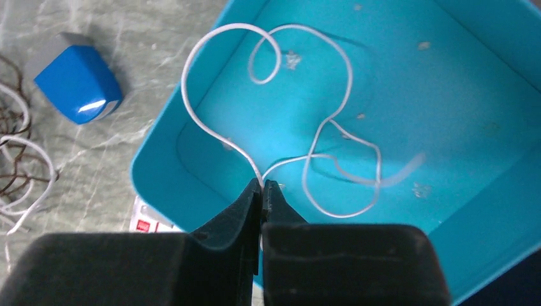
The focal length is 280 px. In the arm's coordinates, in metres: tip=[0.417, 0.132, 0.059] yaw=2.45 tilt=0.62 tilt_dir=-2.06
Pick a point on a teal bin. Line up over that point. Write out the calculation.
Teal bin: pixel (446, 76)
Where the gripper would land: (277, 160)
Offset right in the image ≈ 0.103 m
Offset up in the image ≈ 0.056 m
Image right, in the arm's axes = (cos(yaw), sin(yaw)) = (cos(2.45), sin(2.45)) = (-0.770, 0.638)
Image up, in the arm's axes = (-sin(yaw), cos(yaw)) = (-0.638, -0.770)
Move = offset right × image right + offset up × image up = 0.103 × (-0.770, 0.638) + 0.056 × (-0.638, -0.770) = (-0.115, 0.023) m
Goal = tip + move = (0.417, 0.132) + (-0.115, 0.023) = (0.302, 0.155) m
Length of the move = √((-0.115)² + 0.023²) = 0.117 m
Lined up to begin with (within 0.02 m)? 0.117 ≥ 0.02, so no
